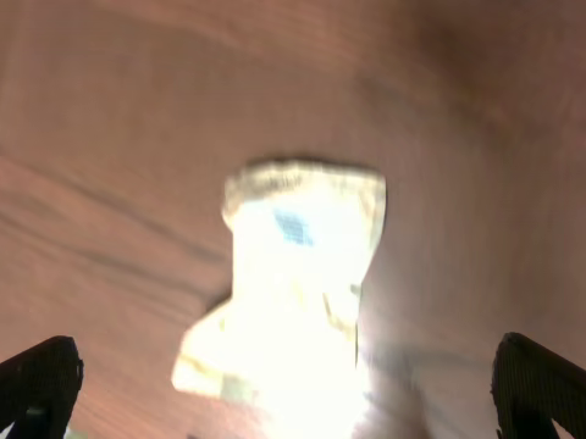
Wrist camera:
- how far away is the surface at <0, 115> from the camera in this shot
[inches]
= 16.8
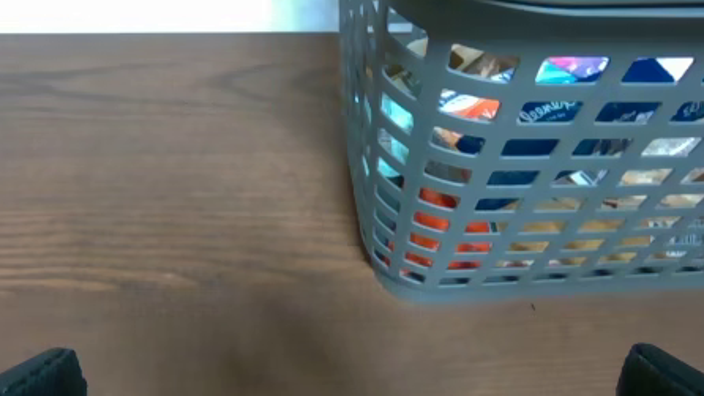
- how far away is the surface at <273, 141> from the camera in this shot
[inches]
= 19.7
